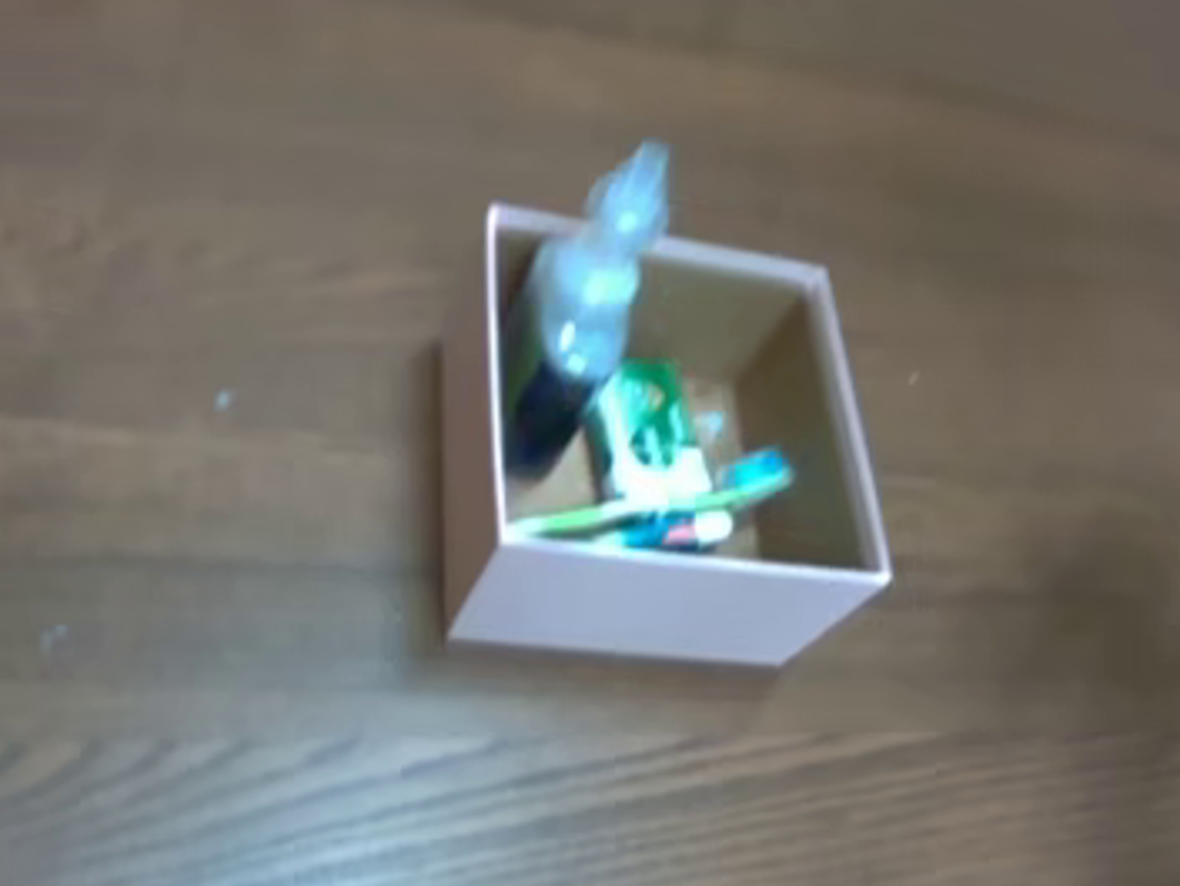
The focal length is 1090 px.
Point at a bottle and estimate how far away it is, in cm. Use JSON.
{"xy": [563, 352], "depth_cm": 50.4}
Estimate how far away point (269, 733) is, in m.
0.487
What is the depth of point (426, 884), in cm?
47.7
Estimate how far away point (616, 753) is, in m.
0.531
